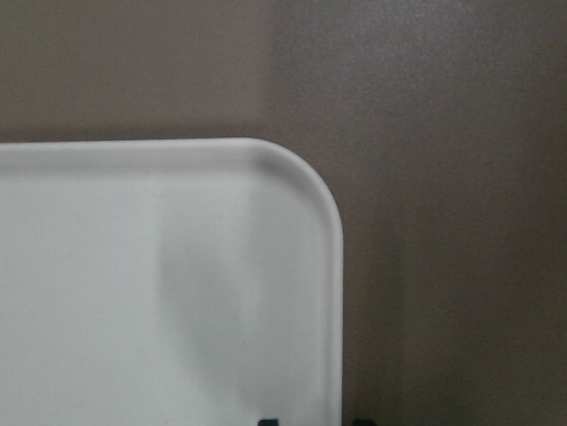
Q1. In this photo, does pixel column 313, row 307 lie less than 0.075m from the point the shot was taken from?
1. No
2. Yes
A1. 1

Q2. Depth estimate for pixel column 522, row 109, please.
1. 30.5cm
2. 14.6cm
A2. 2

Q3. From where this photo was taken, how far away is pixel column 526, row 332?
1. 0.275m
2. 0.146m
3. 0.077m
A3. 2

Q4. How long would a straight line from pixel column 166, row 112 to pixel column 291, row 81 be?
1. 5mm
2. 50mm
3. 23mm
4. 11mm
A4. 2

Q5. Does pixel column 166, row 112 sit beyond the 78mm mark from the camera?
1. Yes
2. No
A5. 1

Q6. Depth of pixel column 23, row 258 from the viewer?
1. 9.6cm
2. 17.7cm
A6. 2

